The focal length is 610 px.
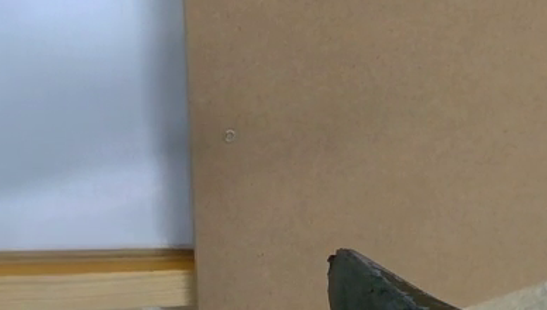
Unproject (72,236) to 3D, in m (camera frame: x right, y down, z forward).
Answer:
(-0.070, 0.028, 0.203)

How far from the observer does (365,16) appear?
0.214m

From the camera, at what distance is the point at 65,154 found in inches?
7.66

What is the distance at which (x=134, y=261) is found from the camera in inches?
8.23

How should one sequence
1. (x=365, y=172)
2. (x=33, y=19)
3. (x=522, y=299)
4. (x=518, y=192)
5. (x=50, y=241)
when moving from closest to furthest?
(x=33, y=19) → (x=50, y=241) → (x=365, y=172) → (x=518, y=192) → (x=522, y=299)

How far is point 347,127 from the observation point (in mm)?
226

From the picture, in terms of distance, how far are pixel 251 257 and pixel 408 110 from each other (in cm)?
8.1

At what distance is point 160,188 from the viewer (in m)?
0.214

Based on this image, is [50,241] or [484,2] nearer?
[50,241]

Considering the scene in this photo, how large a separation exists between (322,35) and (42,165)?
0.102 m

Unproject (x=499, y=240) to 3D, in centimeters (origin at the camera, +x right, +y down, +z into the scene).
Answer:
(10.2, 4.0, 29.8)

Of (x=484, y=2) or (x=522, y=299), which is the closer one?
(x=484, y=2)

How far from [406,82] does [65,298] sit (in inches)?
5.69

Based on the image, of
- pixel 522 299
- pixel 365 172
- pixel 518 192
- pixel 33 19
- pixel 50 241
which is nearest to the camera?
pixel 33 19

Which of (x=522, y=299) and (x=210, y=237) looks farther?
(x=522, y=299)

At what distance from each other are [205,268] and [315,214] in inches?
1.84

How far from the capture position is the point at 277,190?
0.717 ft

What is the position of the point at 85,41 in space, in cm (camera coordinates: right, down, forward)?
(-6.0, -3.6, 18.8)

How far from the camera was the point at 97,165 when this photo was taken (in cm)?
20.1

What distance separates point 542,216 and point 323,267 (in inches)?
5.01

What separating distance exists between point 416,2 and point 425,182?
7.5cm

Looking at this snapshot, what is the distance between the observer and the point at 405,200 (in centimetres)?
25.5

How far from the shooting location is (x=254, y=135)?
0.206m
